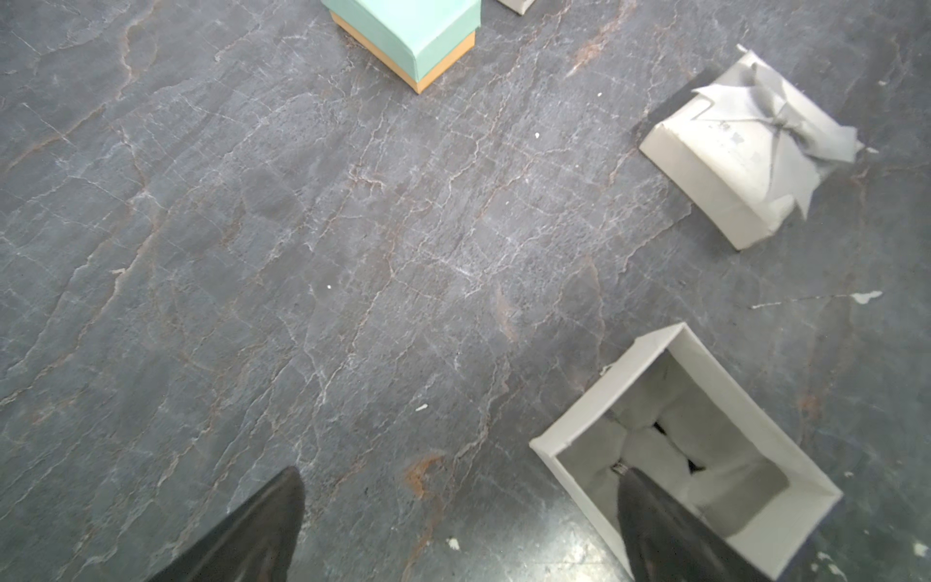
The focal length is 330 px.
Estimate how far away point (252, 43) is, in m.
0.199
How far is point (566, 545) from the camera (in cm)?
13.7
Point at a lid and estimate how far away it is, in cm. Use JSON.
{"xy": [746, 147], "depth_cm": 16.0}
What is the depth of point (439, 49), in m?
0.175
